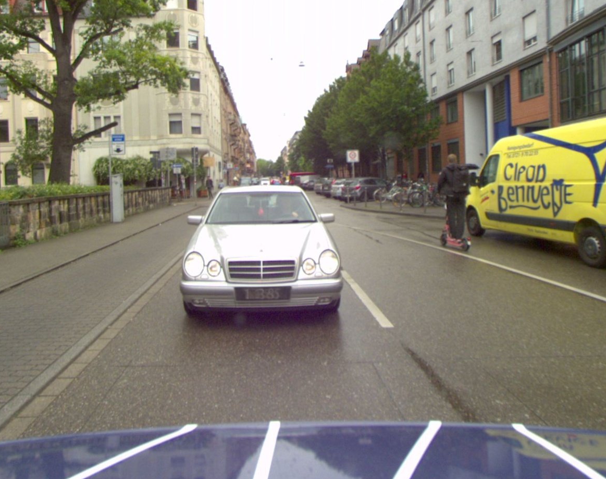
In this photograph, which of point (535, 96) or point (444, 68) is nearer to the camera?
point (535, 96)

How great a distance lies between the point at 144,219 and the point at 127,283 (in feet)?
38.5

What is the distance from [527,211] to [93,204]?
41.9ft

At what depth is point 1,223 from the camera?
10.3 metres

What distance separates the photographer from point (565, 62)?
21898 mm

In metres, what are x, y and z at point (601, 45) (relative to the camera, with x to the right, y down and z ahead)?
(11.66, -7.67, 18.53)

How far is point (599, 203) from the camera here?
7720 mm

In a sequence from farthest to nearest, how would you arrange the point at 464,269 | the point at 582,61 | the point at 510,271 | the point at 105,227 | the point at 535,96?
the point at 535,96, the point at 582,61, the point at 105,227, the point at 464,269, the point at 510,271

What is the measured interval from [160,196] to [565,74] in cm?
2080

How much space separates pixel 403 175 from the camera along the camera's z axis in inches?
1750

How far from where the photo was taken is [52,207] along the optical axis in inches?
488

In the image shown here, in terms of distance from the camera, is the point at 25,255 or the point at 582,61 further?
the point at 582,61

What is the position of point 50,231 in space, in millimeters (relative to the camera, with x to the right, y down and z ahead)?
(-6707, -228, 12295)

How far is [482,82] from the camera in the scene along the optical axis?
30435mm

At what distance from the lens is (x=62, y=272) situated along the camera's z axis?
8.69 m

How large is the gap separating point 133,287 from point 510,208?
7828mm

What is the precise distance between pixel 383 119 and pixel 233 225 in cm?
3184

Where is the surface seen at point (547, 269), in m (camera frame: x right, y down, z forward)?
(4.46, 0.50, 9.06)

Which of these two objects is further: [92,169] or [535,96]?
[92,169]

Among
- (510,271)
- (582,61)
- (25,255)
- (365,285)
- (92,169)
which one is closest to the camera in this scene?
(365,285)

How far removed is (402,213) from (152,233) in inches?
400

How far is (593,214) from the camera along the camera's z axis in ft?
25.9

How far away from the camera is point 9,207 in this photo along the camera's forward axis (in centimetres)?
1029
